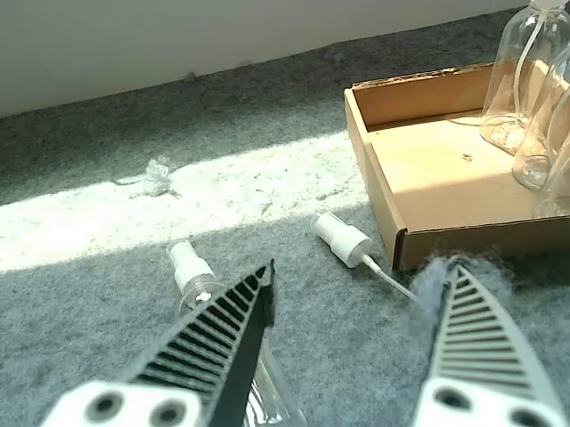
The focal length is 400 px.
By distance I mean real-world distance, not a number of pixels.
1. how far the spot at (x=306, y=304) from the spot at (x=44, y=210)
A rough figure will do. Use a full sentence.
Measured point to point, the spot at (x=306, y=304) and the spot at (x=44, y=210) are 24 cm apart.
2. How far off is the spot at (x=468, y=26) from the spot at (x=250, y=173)? A rough figure will do. Use a full sentence.
In the real scene, the spot at (x=250, y=173) and the spot at (x=468, y=26) are separated by 31 cm, point to point.
3. Find the distance between the spot at (x=468, y=26) and the camera. A rough figure will do. Use a full sentence.
Along the camera's viewing axis, the spot at (x=468, y=26) is 45 cm out.
4. closer to camera: the spot at (x=306, y=304) or the spot at (x=93, y=246)? Use a full sentence.
Comparing how far the spot at (x=306, y=304) and the spot at (x=93, y=246) are from the camera, the nearer is the spot at (x=306, y=304).
5. Is the spot at (x=44, y=210) more than 60 cm from where the picture was taken?
no
6. At what distance from the camera does the spot at (x=250, y=173) appear? A rough figure will do. Use a full sentence.
In this image, the depth of the spot at (x=250, y=173) is roughly 33 cm.
7. So how much further back is the spot at (x=116, y=132) than the spot at (x=349, y=396), then? A rough figure will do. Use a full sentence.
The distance from the camera to the spot at (x=116, y=132) exceeds that to the spot at (x=349, y=396) by 19 cm.
